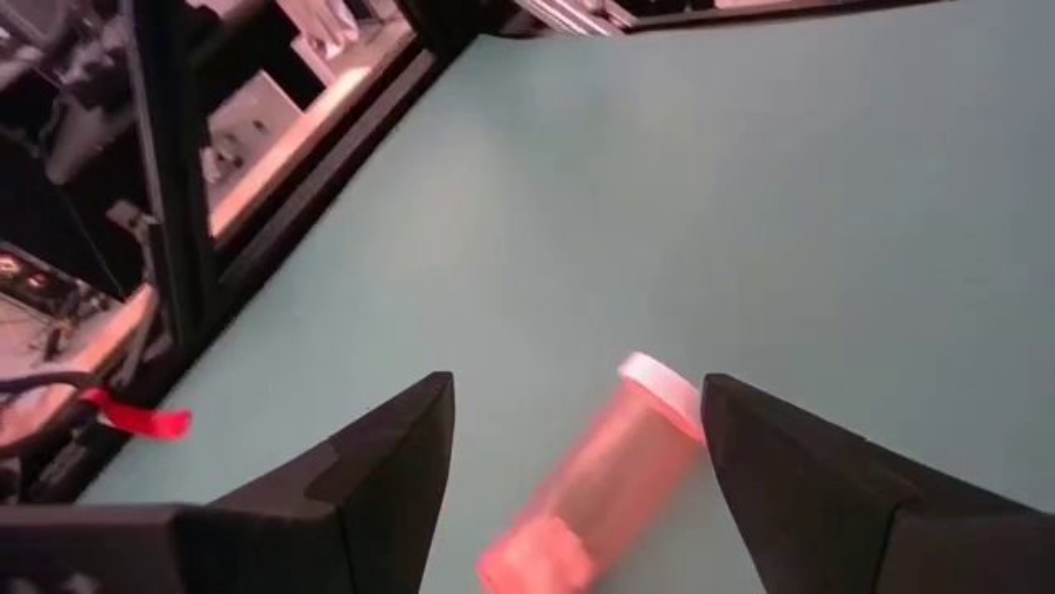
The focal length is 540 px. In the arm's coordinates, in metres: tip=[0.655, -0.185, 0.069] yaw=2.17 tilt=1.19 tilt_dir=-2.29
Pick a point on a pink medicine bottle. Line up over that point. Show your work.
Pink medicine bottle: pixel (620, 479)
Where the gripper would land: (643, 459)
Gap right in the picture ≈ -0.006 m
Gap up in the picture ≈ -0.003 m
Picture right, in the arm's axes = (cos(yaw), sin(yaw)) = (cos(2.17), sin(2.17)) = (-0.564, 0.826)
Picture up, in the arm's axes = (-sin(yaw), cos(yaw)) = (-0.826, -0.564)
Move = gap right * picture right + gap up * picture up = -0.006 * (-0.564, 0.826) + (-0.003) * (-0.826, -0.564) = (0.006, -0.003) m
Target = tip + move = (0.655, -0.185) + (0.006, -0.003) = (0.661, -0.188) m
Distance to move = sqrt(0.006^2 + (-0.003)^2) = 0.007 m
Lined up before moving (within 0.02 m)? 0.007 < 0.02, so yes
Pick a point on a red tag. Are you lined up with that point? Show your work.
Red tag: pixel (152, 423)
Where the gripper would land: (643, 459)
Gap right in the picture ≈ -0.231 m
Gap up in the picture ≈ 0.071 m
Picture right, in the arm's axes = (cos(yaw), sin(yaw)) = (cos(2.17), sin(2.17)) = (-0.564, 0.826)
Picture up, in the arm's axes = (-sin(yaw), cos(yaw)) = (-0.826, -0.564)
Move = gap right * picture right + gap up * picture up = -0.231 * (-0.564, 0.826) + 0.071 * (-0.826, -0.564) = (0.072, -0.231) m
Target = tip + move = (0.655, -0.185) + (0.072, -0.231) = (0.727, -0.416) m
Distance to move = sqrt(0.072^2 + (-0.231)^2) = 0.242 m
Lined up (within 0.02 m)? 0.242 >= 0.02, so no
